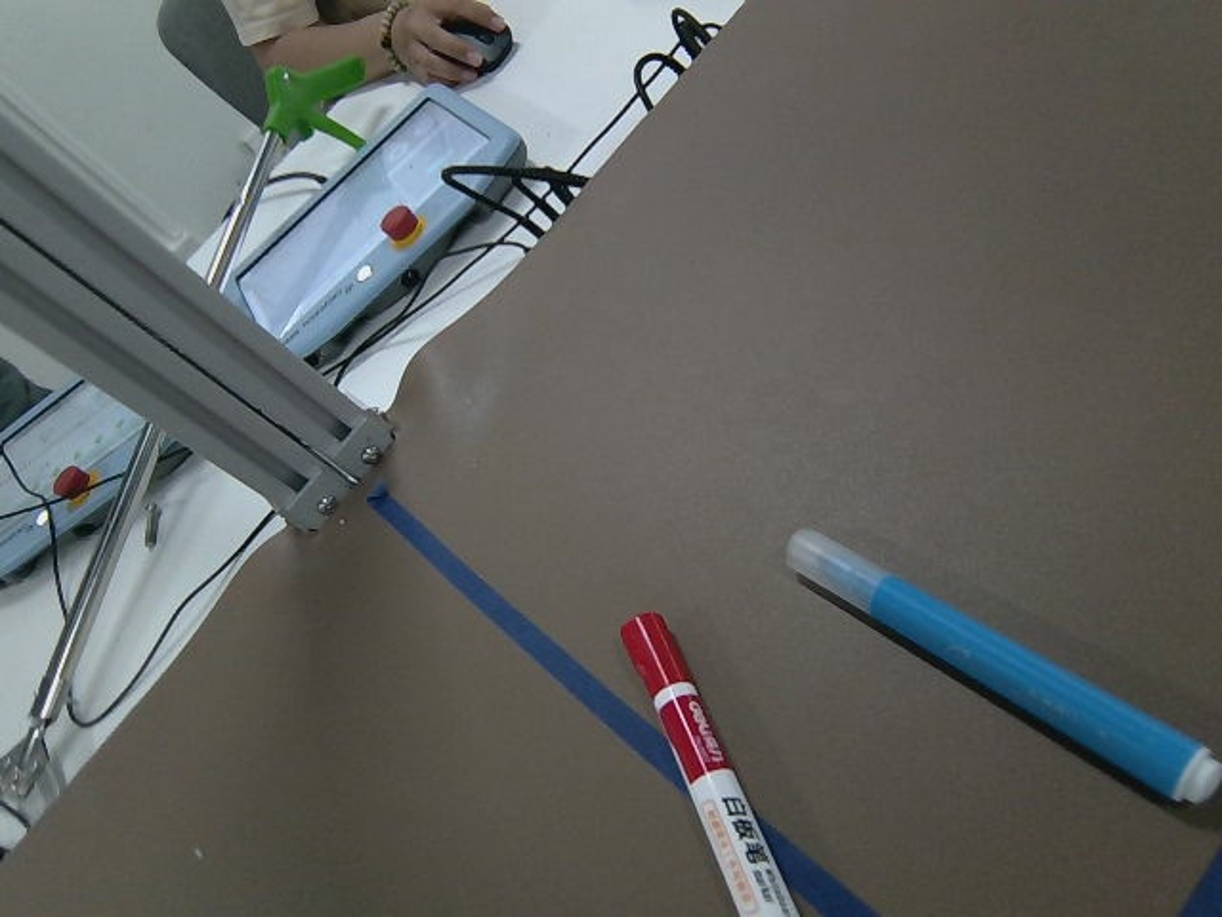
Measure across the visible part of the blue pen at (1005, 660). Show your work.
Physical size ≈ 1.4 cm
Edge pixels: (991, 688), (1015, 644)
Size in the image = sqrt((1015 - 991)^2 + (688 - 644)^2) = 50 px
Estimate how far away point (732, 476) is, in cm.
34.4
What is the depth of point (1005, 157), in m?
0.36
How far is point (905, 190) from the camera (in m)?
0.38
